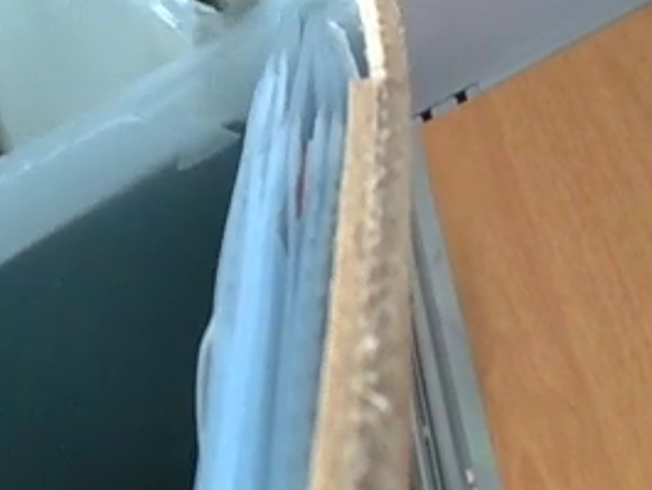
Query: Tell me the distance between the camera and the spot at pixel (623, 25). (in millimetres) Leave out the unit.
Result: 657
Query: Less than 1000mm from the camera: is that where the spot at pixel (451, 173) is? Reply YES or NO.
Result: YES.
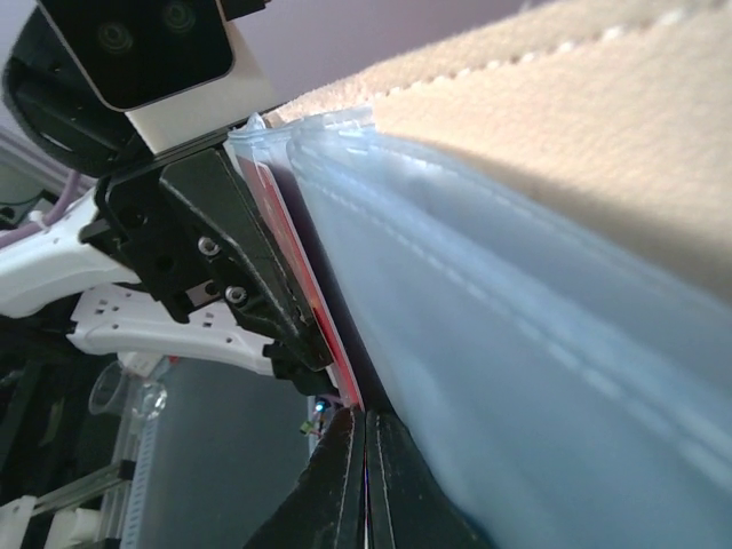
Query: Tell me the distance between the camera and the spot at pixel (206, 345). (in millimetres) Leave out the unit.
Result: 425
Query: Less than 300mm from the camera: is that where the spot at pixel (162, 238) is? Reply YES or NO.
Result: YES.
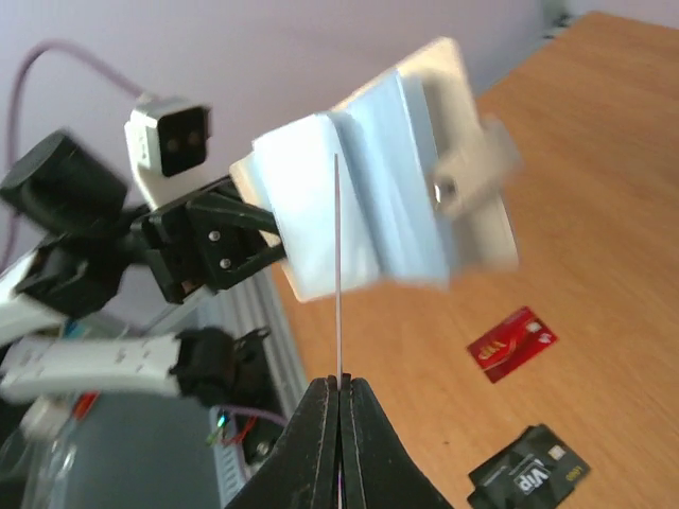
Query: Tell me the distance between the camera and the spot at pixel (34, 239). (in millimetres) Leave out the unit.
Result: 611
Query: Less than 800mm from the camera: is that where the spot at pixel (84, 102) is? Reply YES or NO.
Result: YES.
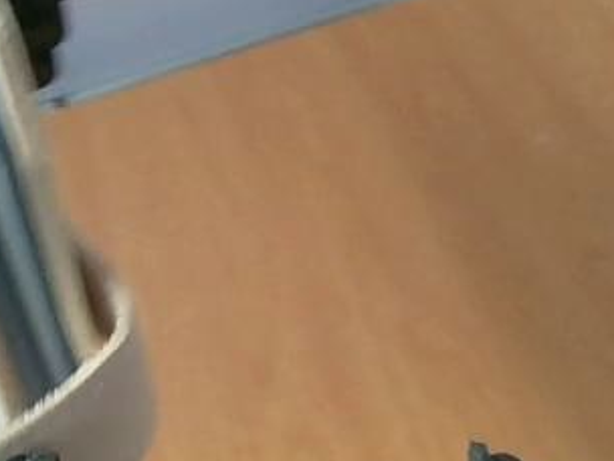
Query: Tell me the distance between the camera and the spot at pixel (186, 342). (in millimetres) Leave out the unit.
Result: 538
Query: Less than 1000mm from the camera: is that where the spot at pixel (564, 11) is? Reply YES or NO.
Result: YES.
